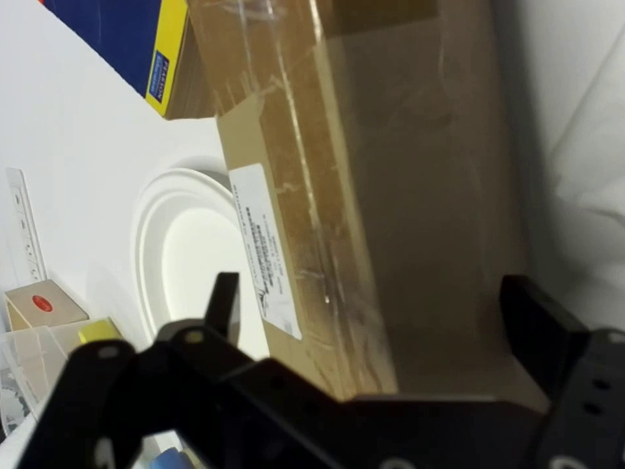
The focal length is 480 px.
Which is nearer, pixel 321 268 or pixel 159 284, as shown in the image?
pixel 321 268

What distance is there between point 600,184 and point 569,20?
0.180ft

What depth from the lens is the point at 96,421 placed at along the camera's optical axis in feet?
0.276

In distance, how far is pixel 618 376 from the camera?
0.099 m

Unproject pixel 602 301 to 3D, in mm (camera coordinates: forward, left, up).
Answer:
(179, -103, -24)

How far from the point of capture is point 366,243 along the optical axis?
0.457 ft

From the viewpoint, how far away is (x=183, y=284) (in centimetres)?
38.5

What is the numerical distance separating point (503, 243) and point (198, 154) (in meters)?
0.223

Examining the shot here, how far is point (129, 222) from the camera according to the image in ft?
1.418

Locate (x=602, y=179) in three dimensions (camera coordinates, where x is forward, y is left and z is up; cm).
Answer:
(16.6, -9.5, 1.8)

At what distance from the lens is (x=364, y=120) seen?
0.136 metres

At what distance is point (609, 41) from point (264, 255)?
13.7cm

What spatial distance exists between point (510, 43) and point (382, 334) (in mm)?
114

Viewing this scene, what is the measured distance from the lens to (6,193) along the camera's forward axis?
0.723m

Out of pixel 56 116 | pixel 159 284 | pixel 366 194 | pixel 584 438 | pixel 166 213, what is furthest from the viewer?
pixel 56 116

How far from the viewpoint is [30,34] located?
486 millimetres

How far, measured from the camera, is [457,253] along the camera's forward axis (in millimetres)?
147

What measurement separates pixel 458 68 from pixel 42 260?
691mm

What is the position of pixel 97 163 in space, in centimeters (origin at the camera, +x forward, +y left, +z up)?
(44.9, 20.8, 6.9)

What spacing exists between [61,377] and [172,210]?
0.884 ft

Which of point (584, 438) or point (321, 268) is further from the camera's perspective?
point (321, 268)

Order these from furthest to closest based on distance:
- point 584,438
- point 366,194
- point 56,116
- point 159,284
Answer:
1. point 56,116
2. point 159,284
3. point 366,194
4. point 584,438
